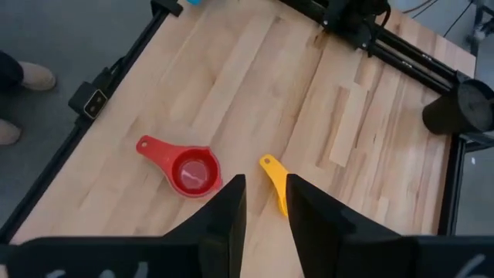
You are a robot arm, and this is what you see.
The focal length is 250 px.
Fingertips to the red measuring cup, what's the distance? About 13 in.
